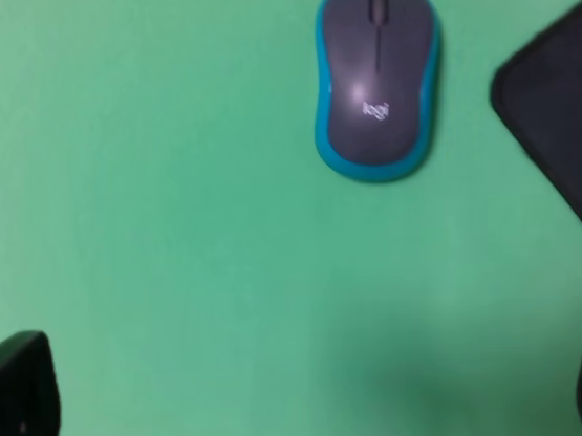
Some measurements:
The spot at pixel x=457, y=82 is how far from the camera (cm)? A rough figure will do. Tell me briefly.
The depth of the spot at pixel x=457, y=82 is 33cm.
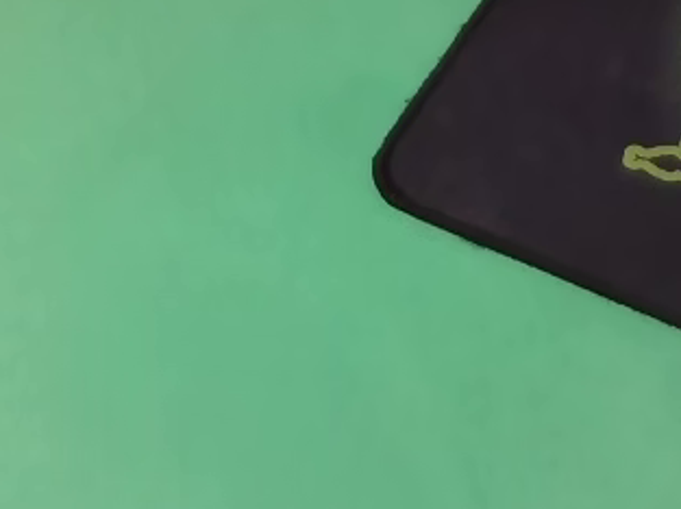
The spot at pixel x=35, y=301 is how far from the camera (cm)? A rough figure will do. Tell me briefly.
The depth of the spot at pixel x=35, y=301 is 42cm.
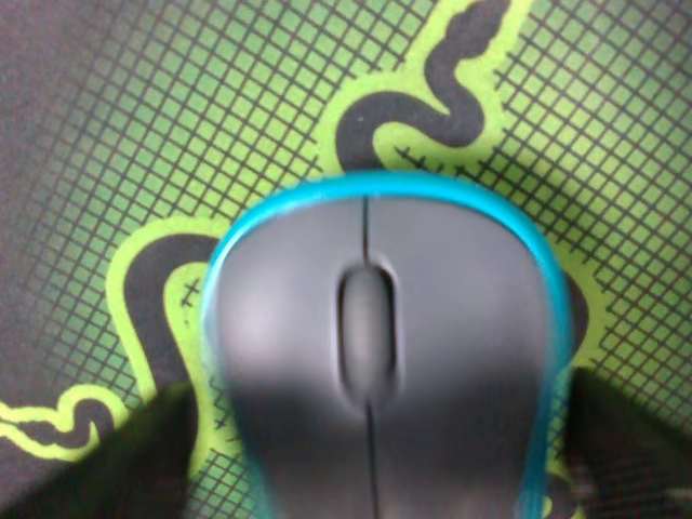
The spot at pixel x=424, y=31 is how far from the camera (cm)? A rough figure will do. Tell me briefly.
The depth of the spot at pixel x=424, y=31 is 12cm.
